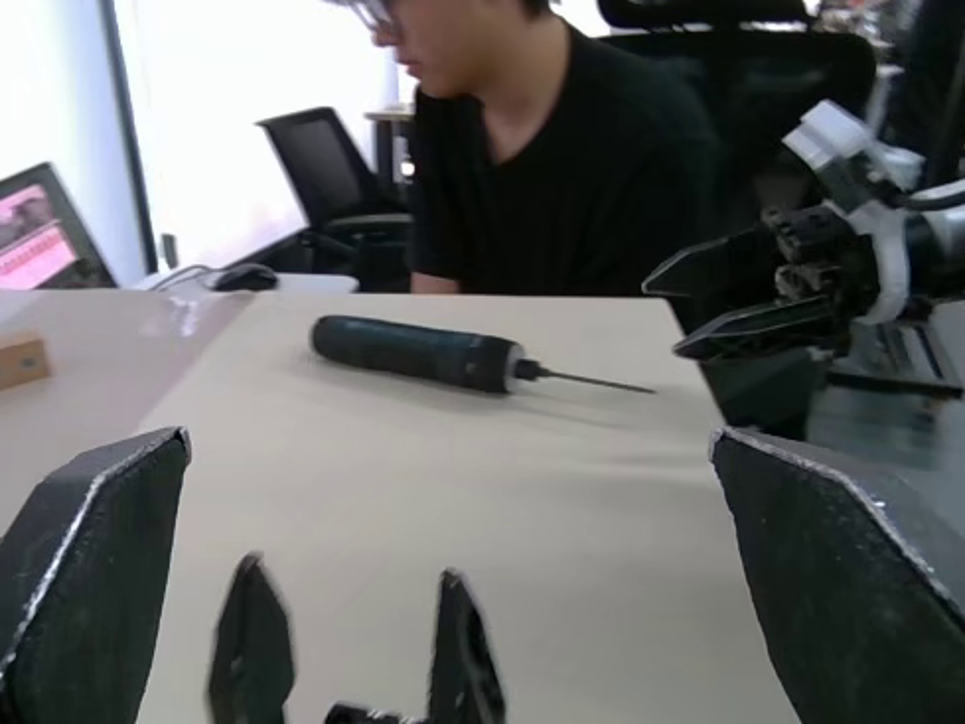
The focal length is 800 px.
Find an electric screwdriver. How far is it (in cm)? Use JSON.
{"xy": [466, 360], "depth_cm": 55.9}
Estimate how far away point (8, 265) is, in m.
1.020
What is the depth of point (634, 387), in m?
0.561
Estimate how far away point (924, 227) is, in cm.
40.2
